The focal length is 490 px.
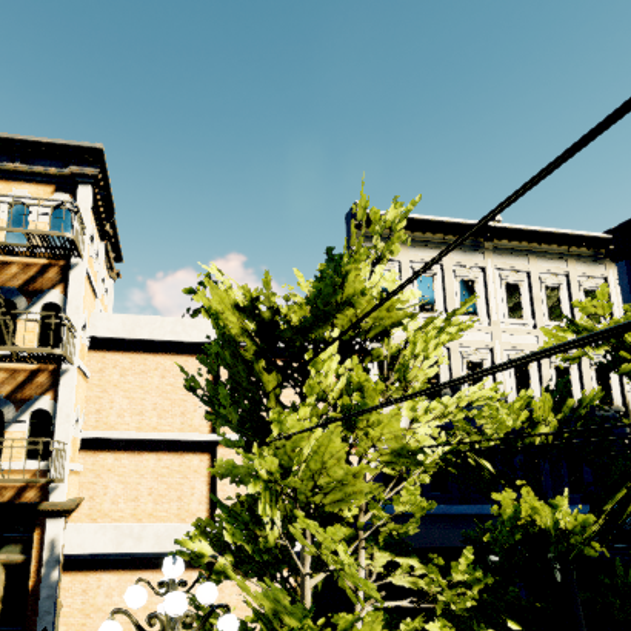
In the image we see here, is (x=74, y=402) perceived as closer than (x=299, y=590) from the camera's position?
No

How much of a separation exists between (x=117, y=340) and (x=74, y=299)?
9.00ft

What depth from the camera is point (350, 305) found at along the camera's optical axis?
6425mm

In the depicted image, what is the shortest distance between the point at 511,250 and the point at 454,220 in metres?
2.69

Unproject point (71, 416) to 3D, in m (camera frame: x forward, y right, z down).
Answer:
(10.12, -5.41, 2.24)

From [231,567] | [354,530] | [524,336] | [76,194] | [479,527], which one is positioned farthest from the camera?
[524,336]

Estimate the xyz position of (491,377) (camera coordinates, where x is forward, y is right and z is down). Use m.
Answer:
(17.78, 5.94, 2.25)

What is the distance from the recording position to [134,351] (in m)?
13.4

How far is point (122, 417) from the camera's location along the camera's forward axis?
1276 cm

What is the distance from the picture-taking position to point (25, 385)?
1011cm

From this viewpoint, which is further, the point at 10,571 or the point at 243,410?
the point at 10,571

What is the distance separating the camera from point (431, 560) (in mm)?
7752

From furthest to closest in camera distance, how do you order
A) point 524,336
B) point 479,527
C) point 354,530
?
point 524,336
point 479,527
point 354,530

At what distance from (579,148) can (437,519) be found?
15.4 m

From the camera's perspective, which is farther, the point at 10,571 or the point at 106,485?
the point at 106,485

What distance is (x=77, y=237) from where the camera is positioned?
10556mm

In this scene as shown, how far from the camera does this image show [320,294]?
6.65 meters

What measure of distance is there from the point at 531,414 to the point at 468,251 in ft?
38.1

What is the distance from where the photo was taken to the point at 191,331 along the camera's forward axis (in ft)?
45.3

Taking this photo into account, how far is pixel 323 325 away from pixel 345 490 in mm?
2151

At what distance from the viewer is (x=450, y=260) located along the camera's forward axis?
18534 millimetres

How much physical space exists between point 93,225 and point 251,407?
9214mm

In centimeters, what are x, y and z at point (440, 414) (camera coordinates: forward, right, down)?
(654, 159, 132)
